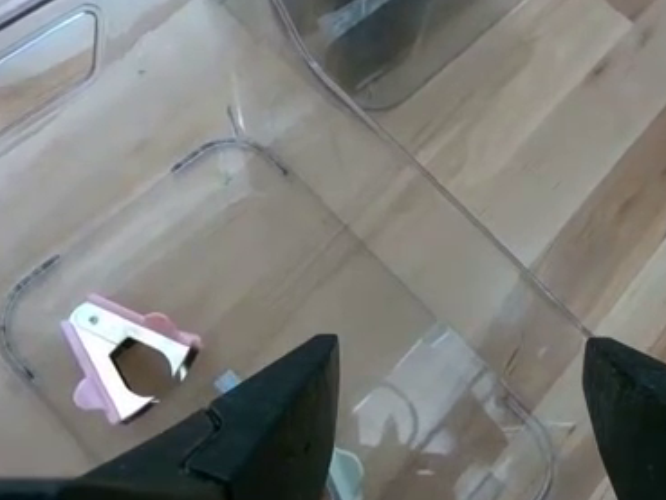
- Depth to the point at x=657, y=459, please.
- 7.5 centimetres
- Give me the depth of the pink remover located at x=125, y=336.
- 25.5 centimetres
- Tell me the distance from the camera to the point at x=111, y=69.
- 31.2 centimetres
